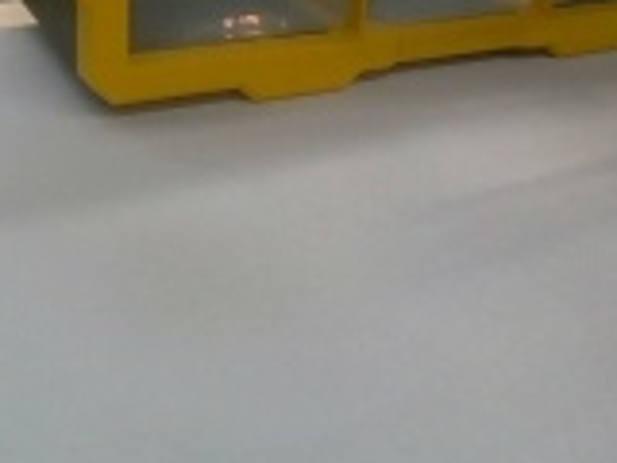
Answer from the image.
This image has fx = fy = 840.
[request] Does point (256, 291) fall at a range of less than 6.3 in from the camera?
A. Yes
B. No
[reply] B.
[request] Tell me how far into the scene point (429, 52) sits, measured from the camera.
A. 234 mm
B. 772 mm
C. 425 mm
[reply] C.
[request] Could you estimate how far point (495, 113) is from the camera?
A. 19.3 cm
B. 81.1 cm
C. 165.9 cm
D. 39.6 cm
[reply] D.
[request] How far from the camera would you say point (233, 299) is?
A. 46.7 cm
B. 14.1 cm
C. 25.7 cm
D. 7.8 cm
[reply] C.
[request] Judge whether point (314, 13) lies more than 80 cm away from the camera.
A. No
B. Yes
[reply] A.
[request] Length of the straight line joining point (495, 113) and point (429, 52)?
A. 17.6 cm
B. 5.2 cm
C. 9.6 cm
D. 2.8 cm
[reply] B.
